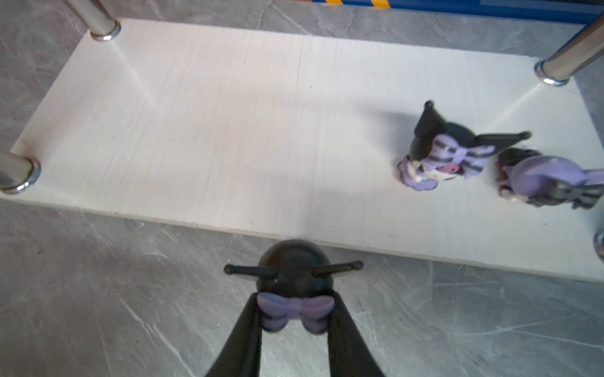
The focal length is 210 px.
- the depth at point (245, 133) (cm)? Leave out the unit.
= 18.5
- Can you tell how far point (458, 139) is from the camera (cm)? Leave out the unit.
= 12.0
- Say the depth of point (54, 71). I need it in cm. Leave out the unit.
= 29.5
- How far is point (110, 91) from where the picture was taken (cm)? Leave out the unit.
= 20.0
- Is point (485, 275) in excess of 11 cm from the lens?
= Yes
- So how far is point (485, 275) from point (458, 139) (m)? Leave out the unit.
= 0.169
